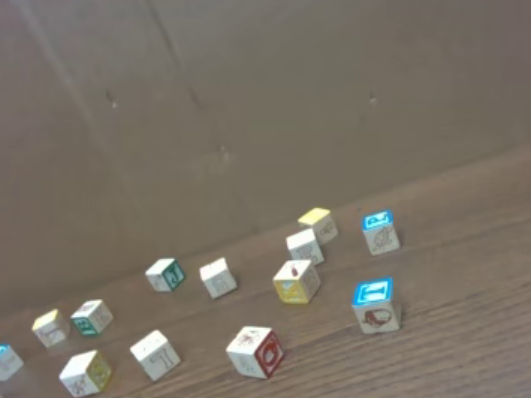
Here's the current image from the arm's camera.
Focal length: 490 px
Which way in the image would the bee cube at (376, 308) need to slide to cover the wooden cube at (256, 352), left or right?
Left.

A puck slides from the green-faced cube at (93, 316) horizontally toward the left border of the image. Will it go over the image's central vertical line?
No.

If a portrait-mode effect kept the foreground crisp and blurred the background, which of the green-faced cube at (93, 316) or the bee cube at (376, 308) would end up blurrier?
The green-faced cube.

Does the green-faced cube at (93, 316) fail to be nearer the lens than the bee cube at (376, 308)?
Yes.

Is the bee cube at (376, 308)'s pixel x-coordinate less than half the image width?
No.

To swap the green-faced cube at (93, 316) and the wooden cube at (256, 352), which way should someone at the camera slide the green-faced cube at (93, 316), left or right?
Right.

